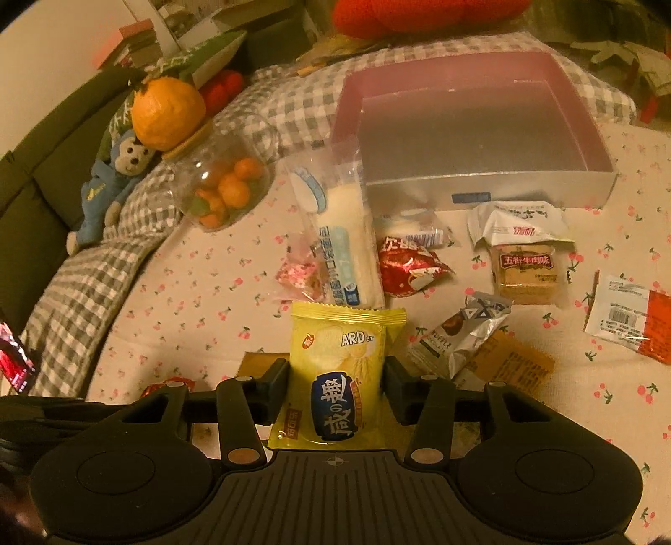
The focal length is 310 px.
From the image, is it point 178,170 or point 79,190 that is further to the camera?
point 79,190

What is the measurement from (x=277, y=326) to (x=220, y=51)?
72.8 centimetres

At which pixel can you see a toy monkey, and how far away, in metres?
(113,180), 0.526 metres

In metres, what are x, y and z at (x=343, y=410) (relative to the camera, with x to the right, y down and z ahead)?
(0.003, 0.050, 0.122)

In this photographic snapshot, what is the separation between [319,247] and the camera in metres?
0.19

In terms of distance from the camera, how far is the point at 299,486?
4.8 cm

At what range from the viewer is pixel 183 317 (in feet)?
1.04

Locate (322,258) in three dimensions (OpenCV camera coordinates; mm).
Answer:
(-9, -19, 195)

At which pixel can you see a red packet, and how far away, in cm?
[411, 268], 19.4 cm

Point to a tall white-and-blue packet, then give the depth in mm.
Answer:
(344, 243), 186 mm

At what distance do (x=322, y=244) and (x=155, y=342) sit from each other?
0.829ft

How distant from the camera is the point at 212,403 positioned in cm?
8.6

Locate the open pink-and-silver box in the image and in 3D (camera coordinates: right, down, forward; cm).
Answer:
[482, 185], at (11.0, -7.9, 20.9)

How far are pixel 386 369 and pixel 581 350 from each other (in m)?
0.12

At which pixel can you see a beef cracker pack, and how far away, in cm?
(529,268), 16.6 cm

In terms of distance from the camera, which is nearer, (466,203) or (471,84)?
(466,203)

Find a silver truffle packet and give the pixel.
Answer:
(466, 336)

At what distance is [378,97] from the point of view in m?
0.34

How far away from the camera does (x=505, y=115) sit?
10.05 inches

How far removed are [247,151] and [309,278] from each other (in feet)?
0.81

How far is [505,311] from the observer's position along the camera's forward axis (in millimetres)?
161

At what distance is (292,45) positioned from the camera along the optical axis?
673 mm

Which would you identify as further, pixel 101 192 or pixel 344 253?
pixel 101 192
